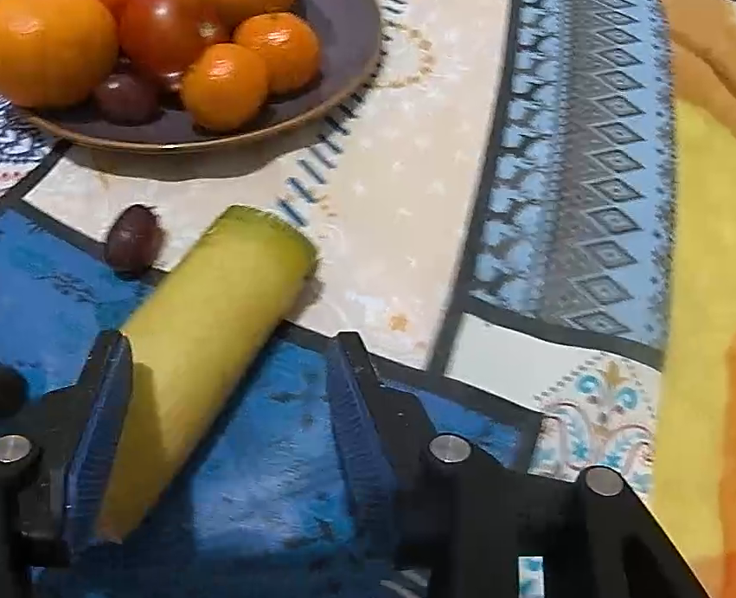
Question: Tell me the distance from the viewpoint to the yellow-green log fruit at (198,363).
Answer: Looks like 13.5cm.

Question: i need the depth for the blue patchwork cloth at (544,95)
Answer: Estimated at 22.2cm.

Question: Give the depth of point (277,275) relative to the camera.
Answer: Roughly 15.3cm from the viewpoint.

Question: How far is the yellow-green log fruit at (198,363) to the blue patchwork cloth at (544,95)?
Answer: roughly 18.6cm

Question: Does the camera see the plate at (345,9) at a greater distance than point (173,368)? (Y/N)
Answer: Y

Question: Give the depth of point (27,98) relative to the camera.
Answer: It's about 17.0cm away.

